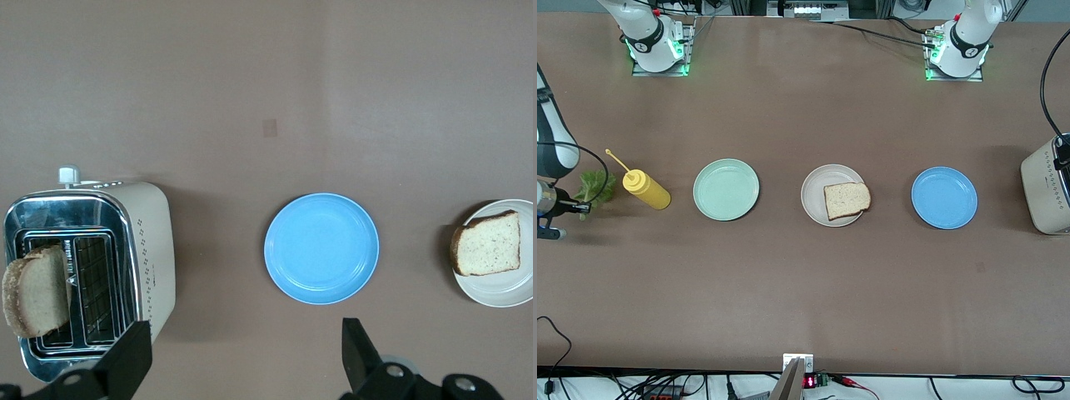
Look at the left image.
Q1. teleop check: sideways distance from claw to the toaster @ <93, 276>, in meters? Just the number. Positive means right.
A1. -0.218

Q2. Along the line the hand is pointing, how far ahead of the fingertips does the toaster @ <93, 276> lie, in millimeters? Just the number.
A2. 247

